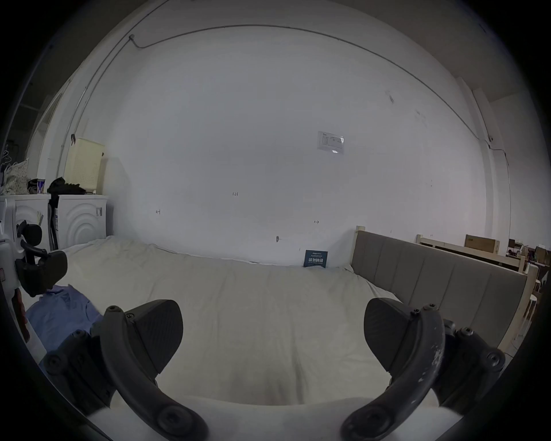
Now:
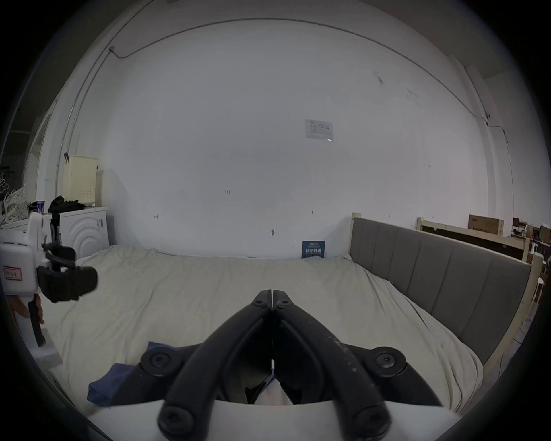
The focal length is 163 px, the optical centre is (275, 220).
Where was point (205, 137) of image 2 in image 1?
[218, 137]
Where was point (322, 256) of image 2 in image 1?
[324, 266]
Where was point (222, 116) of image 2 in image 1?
[236, 118]
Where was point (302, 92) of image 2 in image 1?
[317, 103]
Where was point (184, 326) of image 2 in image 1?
[189, 327]
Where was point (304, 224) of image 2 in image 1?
[308, 233]
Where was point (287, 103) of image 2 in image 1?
[301, 113]
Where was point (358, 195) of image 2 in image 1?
[362, 209]
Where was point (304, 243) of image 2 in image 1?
[307, 252]
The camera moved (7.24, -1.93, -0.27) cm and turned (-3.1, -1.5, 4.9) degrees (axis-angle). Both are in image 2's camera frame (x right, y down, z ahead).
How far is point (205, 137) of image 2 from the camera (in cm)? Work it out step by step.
Same point in image 1: (218, 137)
Lens distortion: too large to triangulate
Depth ≈ 107.8 cm
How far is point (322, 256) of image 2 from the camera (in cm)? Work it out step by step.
Same point in image 1: (324, 266)
Lens distortion: small
Without the rotation = (324, 266) rotated by (3.1, 1.5, -4.9) degrees = (331, 252)
Parallax in x = 331 - 322 = 9 px, too small to triangulate
Depth ≈ 121.7 cm
